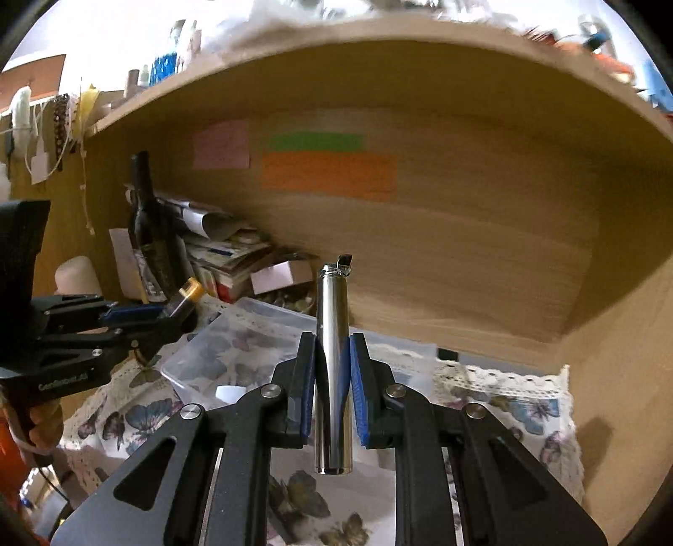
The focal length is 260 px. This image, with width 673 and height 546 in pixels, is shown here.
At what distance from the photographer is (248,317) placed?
364 mm

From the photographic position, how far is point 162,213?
30.3cm

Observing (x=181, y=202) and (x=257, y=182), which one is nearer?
(x=181, y=202)

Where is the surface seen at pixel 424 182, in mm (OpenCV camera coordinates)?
(120, -124, 303)

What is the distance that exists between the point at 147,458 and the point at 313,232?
0.376 m

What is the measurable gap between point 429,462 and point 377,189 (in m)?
0.331

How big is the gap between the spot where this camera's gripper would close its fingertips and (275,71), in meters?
0.195

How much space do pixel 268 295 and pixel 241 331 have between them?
7.0 centimetres

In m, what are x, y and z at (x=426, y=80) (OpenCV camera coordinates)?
(0.072, -0.148, 0.142)

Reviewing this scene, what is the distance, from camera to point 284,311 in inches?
12.65

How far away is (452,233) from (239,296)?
32.5cm

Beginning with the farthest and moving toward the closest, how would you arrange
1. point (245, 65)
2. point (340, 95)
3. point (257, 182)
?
point (257, 182) → point (340, 95) → point (245, 65)

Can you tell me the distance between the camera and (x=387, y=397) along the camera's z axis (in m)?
0.075

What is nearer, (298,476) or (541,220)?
(298,476)

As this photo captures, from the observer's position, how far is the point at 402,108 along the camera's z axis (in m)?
0.267

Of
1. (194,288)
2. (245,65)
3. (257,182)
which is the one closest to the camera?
(245,65)

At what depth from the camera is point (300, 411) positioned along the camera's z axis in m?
0.073

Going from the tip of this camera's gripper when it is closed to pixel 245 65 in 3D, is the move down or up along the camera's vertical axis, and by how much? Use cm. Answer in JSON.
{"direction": "up", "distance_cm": 17.9}

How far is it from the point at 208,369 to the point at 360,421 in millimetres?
302

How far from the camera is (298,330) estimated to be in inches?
14.09

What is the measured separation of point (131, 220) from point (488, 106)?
0.455 metres

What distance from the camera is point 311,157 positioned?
346 millimetres

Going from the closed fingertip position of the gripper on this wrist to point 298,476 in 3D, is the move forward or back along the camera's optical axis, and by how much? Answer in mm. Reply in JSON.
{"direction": "forward", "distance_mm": 66}

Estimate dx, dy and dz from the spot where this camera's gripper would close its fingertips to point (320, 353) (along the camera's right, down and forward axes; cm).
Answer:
(-0.5, -0.4, -1.9)

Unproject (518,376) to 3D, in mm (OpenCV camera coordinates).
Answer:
(266, 138, 278)

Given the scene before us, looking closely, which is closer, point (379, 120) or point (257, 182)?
point (379, 120)

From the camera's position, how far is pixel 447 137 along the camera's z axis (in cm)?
26.3
